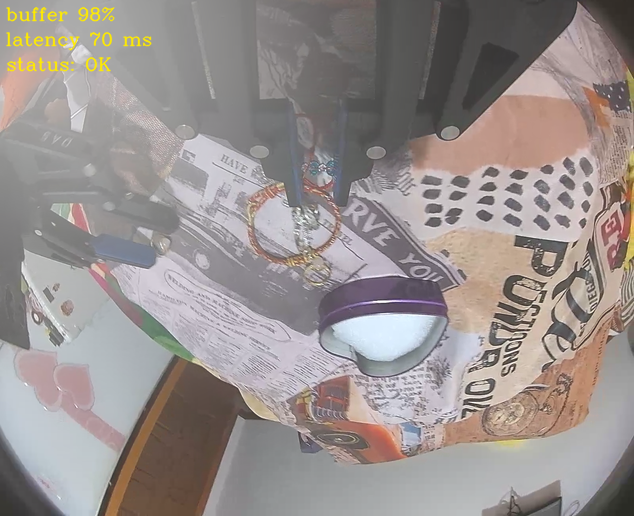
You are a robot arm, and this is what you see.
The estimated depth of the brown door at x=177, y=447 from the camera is 116.1cm.
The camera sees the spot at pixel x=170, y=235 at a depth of 16.5cm.
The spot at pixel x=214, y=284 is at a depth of 19.1cm.
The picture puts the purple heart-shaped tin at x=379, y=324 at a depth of 18.2cm.
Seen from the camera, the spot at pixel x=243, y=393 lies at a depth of 48.6cm.
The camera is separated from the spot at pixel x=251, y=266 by 17.7cm.
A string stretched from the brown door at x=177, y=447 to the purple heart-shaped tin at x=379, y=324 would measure 195.5cm.
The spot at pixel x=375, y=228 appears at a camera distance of 15.1cm.
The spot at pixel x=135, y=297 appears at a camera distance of 21.4cm.
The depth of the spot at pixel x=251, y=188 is 14.0cm.
